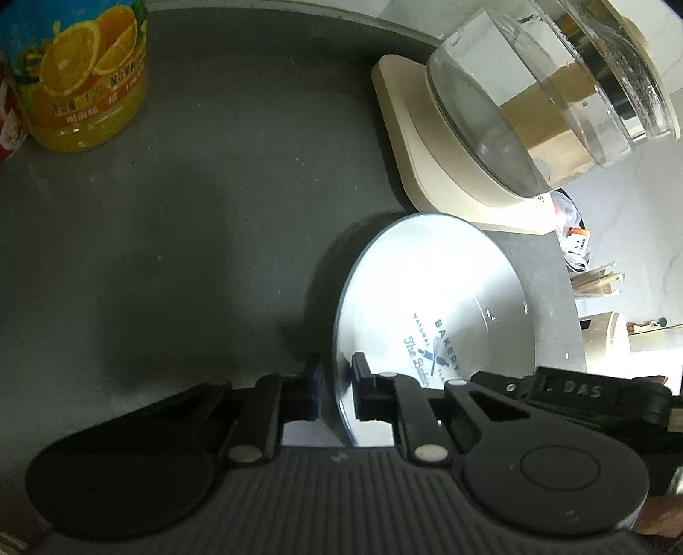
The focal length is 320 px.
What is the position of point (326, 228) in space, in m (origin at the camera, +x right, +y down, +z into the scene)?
(-0.007, -0.033, 0.185)

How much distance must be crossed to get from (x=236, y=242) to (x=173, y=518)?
0.140 metres

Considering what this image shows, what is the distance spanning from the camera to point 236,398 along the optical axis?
0.089 meters

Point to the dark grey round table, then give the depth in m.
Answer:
[192,192], 0.154 m

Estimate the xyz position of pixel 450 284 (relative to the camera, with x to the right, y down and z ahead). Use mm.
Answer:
(76, 0, 204)

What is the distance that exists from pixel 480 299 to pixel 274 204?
0.506 feet

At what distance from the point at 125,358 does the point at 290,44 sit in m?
0.237

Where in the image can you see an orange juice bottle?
(81, 72)

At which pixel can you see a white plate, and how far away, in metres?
(431, 299), 0.198 metres

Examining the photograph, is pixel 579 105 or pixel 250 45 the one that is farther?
pixel 250 45

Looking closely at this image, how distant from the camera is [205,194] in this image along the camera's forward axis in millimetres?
157

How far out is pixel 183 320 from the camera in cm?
14.0

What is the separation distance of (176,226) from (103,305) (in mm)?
56

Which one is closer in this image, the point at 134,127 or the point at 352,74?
the point at 134,127

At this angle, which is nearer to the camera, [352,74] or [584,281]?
[352,74]

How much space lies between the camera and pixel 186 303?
0.143 m

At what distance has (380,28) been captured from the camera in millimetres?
197

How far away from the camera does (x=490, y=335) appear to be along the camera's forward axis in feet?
0.699

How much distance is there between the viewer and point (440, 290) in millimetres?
201

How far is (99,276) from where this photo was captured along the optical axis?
124mm
